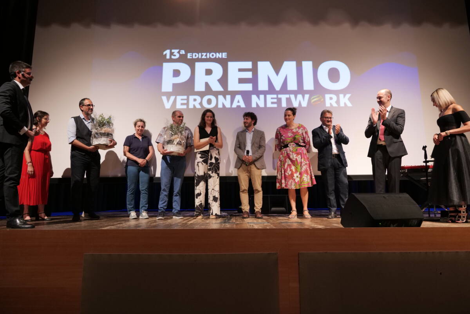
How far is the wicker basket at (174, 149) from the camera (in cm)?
481.1
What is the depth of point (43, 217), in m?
4.50
